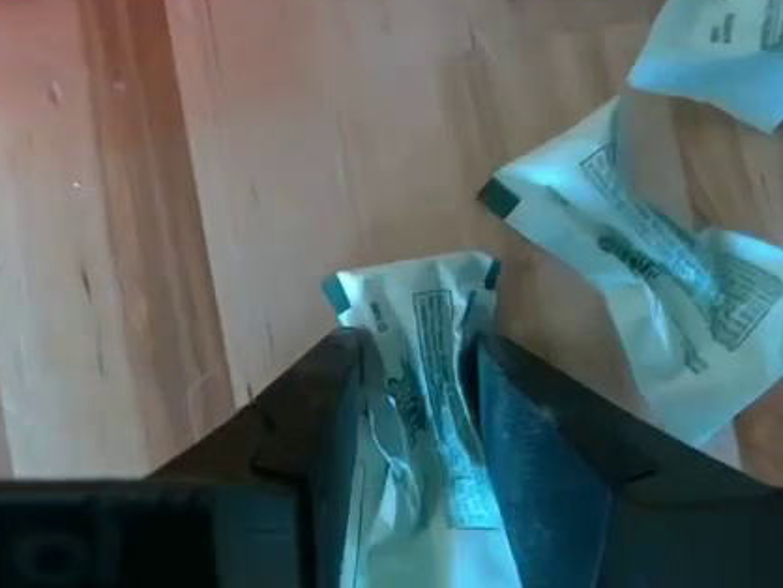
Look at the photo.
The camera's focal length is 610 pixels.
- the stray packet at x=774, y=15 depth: 3.8 inches
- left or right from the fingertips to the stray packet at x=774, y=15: right
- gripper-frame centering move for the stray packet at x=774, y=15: 2.1 inches to the right and 2.3 inches up
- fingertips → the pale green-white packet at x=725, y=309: 2.1 inches
